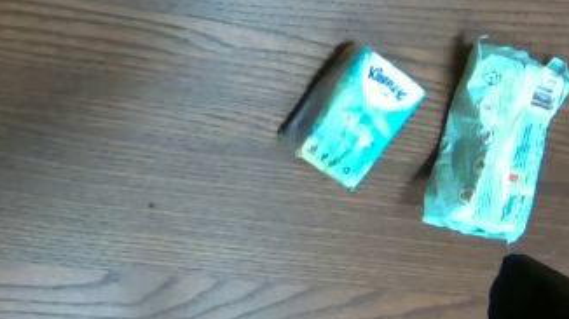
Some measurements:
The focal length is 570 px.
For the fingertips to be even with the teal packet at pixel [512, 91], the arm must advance 23 cm.
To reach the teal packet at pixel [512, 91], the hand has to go right.
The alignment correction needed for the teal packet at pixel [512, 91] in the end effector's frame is 18 cm to the right and 9 cm down.
